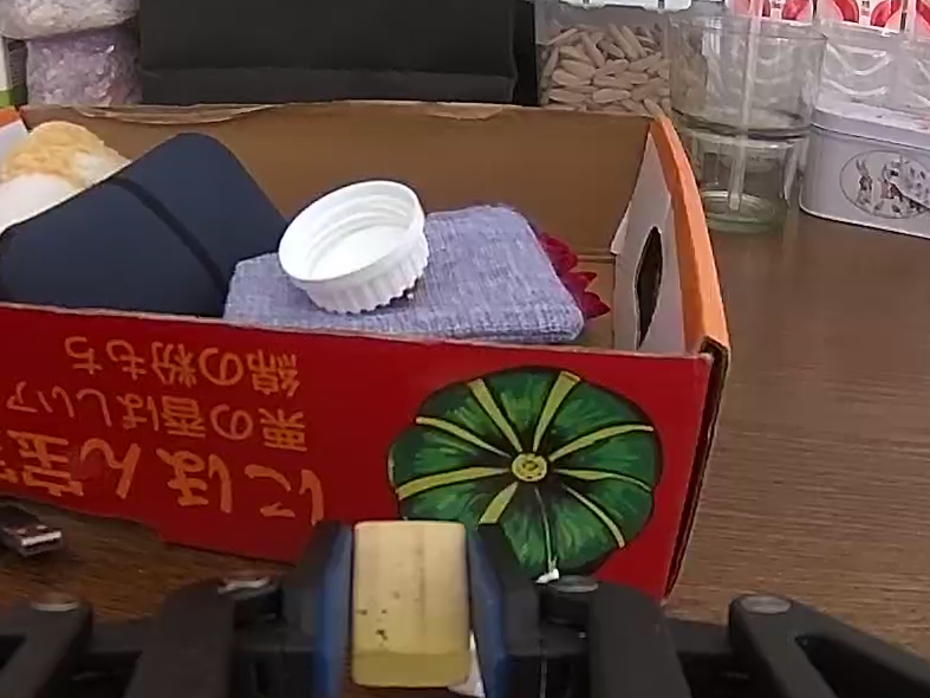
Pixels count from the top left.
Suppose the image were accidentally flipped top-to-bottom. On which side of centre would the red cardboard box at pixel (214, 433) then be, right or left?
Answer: Left.
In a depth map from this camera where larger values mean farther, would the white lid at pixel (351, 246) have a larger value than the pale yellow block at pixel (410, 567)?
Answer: Yes.
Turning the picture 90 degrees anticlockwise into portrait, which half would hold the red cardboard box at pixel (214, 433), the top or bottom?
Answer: Bottom.
